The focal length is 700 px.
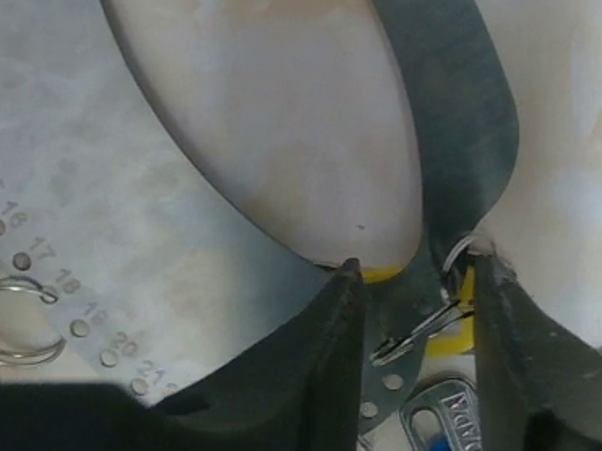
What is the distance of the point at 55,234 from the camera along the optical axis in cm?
16.9

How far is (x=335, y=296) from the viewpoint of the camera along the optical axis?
121mm

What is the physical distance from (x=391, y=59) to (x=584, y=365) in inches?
3.26

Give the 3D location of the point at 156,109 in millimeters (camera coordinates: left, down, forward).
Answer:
(31, -26, 161)

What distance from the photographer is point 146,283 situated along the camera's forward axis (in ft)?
0.553

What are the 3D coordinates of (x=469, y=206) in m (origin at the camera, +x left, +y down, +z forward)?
(-0.037, -0.004, 0.150)

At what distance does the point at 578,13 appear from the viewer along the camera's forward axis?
136 mm

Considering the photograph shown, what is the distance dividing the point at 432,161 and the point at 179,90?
0.057m

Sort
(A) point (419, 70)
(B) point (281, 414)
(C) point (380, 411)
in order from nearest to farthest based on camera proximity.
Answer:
(B) point (281, 414)
(A) point (419, 70)
(C) point (380, 411)

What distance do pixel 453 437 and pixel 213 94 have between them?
97 millimetres

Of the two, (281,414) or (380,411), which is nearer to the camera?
(281,414)

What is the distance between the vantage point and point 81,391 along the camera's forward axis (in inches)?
1.46

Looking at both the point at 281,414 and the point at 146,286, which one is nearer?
the point at 281,414

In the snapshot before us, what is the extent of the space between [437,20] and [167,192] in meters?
0.070

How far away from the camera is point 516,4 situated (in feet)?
0.454

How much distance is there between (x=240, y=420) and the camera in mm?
66

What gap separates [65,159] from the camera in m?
0.164
